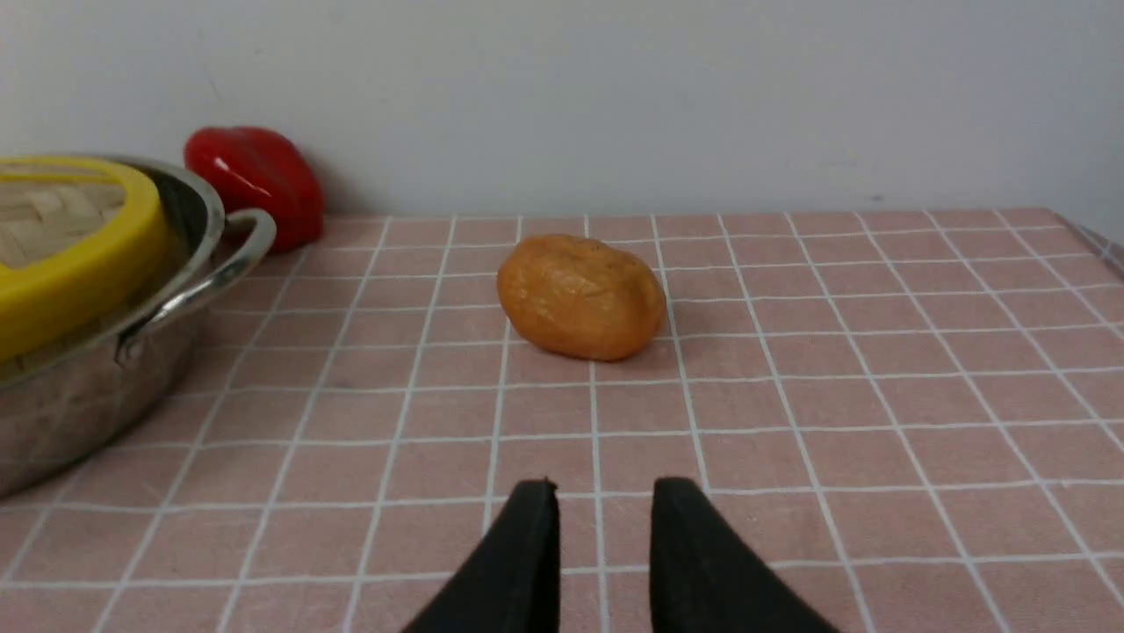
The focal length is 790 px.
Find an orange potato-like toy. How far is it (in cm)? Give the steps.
Location: (583, 301)
Endpoints: (497, 281), (664, 314)
Apparent size = √((664 − 497)² + (314 − 281)²) = 170 px
True size ≈ 9.3 cm
Depth = focal length × true size / apparent size = 790 × 9.3 / 170 = 43.2 cm
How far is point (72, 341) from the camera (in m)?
0.36
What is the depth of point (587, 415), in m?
0.40
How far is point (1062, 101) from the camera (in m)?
0.53
